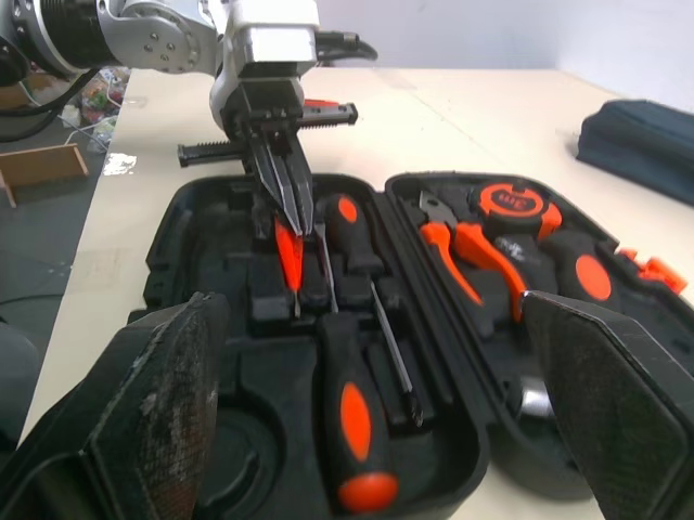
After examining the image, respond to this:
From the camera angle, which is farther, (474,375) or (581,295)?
(581,295)

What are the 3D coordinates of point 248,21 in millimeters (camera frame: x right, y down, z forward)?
(-49, -122, 214)

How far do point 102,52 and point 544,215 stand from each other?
0.344 metres

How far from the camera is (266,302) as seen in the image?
0.749 feet

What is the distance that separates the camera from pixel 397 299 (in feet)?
0.787

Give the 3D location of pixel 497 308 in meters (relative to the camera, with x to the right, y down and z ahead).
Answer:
(0.086, 0.026, 0.241)

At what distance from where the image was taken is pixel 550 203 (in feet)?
1.047

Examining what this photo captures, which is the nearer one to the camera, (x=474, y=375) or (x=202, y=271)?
(x=474, y=375)

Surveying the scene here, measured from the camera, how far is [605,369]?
0.069 m

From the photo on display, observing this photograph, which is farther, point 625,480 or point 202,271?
point 202,271

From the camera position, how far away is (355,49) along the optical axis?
284 mm

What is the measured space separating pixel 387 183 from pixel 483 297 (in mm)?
126

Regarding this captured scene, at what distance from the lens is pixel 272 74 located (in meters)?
0.248

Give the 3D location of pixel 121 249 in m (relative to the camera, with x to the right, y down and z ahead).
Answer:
(-0.148, -0.009, 0.282)

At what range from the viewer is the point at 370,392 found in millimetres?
188

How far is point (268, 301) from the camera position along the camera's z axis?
0.750ft

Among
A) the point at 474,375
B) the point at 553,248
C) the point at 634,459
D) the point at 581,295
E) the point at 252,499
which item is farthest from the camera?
the point at 553,248

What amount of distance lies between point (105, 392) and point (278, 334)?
0.172 meters

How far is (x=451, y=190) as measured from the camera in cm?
34.6

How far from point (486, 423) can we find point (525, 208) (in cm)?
18.9

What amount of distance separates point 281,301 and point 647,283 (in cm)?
21.8

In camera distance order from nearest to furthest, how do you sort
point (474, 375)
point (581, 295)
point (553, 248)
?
point (474, 375)
point (581, 295)
point (553, 248)

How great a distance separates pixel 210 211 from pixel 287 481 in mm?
207
